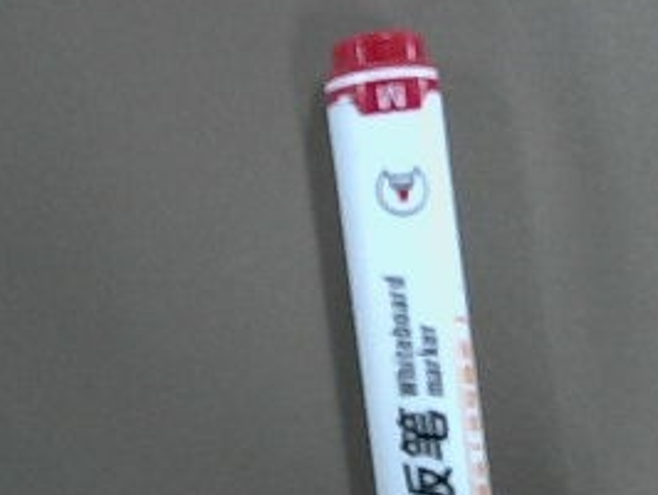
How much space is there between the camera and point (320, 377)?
0.540 ft

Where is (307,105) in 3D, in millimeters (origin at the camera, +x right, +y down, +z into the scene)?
(-3, -21, 167)

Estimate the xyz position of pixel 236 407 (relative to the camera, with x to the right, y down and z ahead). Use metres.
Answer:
(-0.013, 0.023, 0.165)

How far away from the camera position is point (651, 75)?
6.51 inches

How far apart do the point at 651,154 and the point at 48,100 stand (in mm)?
88

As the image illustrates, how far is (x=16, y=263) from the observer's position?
166 millimetres

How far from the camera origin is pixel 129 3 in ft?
0.551

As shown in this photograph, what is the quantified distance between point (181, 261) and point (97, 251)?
0.012 metres

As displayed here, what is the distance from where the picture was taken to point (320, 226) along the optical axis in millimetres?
166

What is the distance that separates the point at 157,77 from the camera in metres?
0.167

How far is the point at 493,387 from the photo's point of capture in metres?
0.164

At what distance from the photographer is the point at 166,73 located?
16.7 cm

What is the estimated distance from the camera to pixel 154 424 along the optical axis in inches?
6.49

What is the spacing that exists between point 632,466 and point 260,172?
0.223 ft

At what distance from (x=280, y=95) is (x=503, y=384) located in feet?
0.173

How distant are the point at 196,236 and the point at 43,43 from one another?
3.6 cm

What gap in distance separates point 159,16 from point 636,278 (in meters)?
0.079

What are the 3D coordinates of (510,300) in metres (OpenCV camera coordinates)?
(0.026, 0.008, 0.164)
